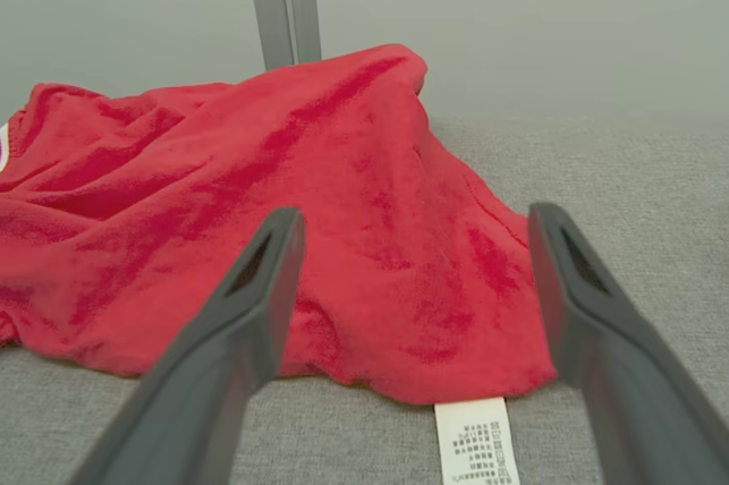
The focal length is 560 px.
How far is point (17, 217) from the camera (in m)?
0.256
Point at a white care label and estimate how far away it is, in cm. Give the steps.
Pixel: (472, 424)
Opposite edges: (440, 451), (511, 442)
Size in pixels = sqrt((511 - 440)**2 + (451 - 442)**2) = 72 px
Real size ~ 2.5 cm
Distance from the camera = focal length * real size / size in pixels = 560 * 2.5 / 72 = 19.4 cm
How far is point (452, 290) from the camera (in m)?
0.232
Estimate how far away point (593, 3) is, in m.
0.663
